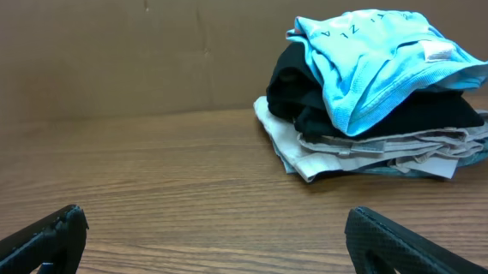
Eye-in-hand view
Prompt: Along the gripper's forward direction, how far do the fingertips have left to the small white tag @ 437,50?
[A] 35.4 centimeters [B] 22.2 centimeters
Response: B

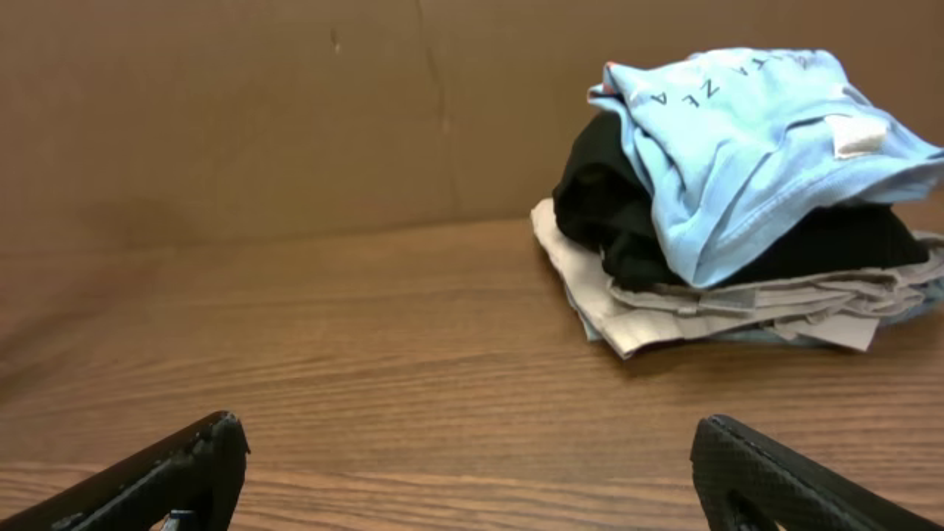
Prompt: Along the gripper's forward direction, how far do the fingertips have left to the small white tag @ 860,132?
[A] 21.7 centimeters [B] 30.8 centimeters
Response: A

